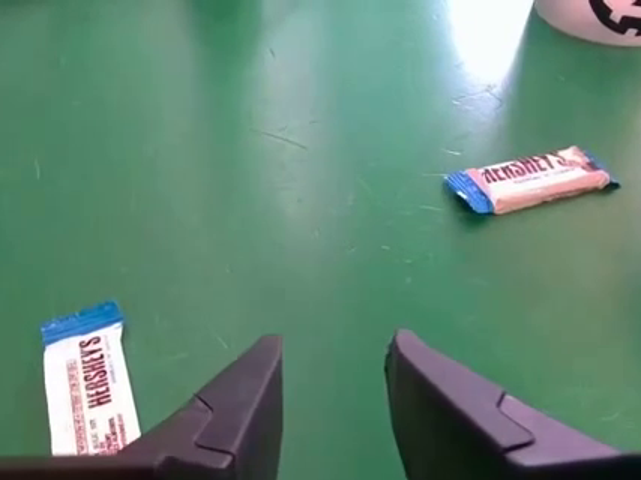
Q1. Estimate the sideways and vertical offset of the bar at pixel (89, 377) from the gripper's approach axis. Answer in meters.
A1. 0.090 meters to the left; 0.049 meters down

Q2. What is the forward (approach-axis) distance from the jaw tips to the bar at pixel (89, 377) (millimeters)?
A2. About 67 millimeters

